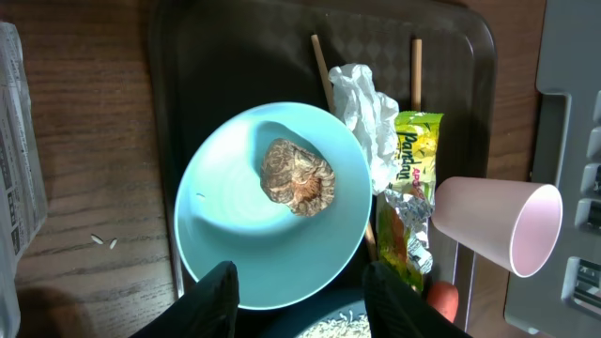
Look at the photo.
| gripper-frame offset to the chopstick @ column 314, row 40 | 1 cm right; 6 cm up; 16 cm forward |
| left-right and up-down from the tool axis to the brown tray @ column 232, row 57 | 4 cm left; 5 cm up |
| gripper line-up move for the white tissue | 4 cm right; 3 cm up |
